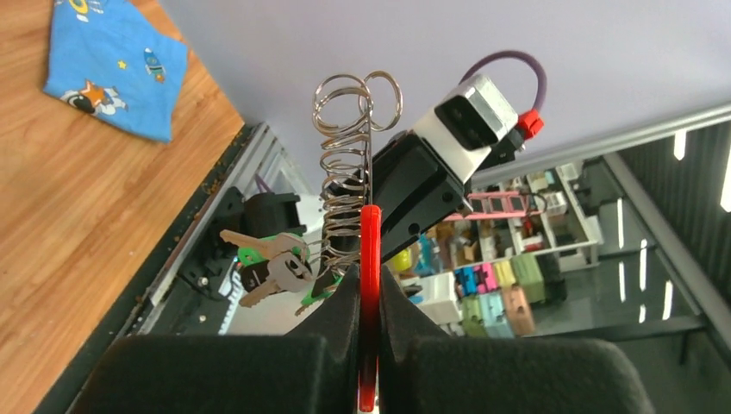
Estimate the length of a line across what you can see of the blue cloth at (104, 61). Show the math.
True span ~ 16.9 cm
Opposite edges: (50, 49), (182, 79)
Apparent span = sqrt((182 - 50)**2 + (79 - 49)**2) = 135 px
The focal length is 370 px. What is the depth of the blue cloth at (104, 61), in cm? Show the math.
Distance = focal length * true span / apparent span = 370 * 16.9 / 135 = 46.3 cm
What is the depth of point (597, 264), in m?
3.854
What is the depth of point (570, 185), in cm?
434.0
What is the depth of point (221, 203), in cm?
61.1
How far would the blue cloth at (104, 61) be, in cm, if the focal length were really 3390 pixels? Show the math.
Distance = focal length * true span / apparent span = 3390 * 16.9 / 135 = 424.4 cm
